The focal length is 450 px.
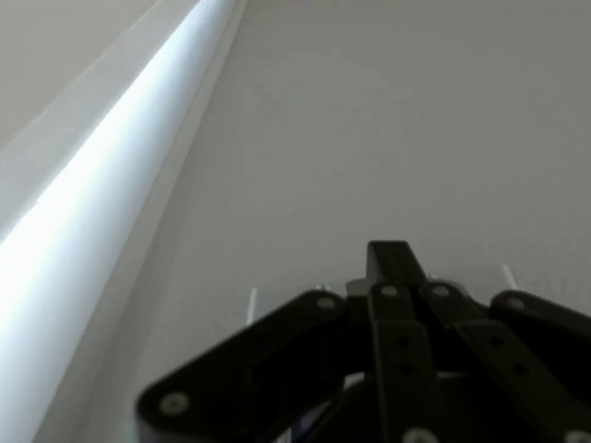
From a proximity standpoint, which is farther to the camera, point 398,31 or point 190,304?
point 398,31

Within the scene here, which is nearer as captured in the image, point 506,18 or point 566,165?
point 566,165

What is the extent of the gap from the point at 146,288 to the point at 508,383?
19.9 cm

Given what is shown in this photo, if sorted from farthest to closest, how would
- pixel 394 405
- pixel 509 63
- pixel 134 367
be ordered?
pixel 509 63
pixel 134 367
pixel 394 405

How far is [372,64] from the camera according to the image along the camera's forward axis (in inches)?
16.07

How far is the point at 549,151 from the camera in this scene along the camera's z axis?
27.2 centimetres

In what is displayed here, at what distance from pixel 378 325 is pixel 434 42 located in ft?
1.27

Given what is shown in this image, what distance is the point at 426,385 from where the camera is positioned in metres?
0.08

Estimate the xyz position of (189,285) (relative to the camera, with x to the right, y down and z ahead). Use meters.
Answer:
(-0.056, 0.034, 0.240)

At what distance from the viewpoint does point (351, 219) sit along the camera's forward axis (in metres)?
0.26

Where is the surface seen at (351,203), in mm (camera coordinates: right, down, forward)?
(33, -10, 266)

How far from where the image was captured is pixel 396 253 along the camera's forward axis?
6.05 inches

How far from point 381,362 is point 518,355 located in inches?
1.13

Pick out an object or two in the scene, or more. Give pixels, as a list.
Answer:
- plate (474, 281)

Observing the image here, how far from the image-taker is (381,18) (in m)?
0.50

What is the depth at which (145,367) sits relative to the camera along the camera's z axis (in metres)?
0.21

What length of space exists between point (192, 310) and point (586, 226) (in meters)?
0.20

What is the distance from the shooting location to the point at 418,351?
0.306 feet
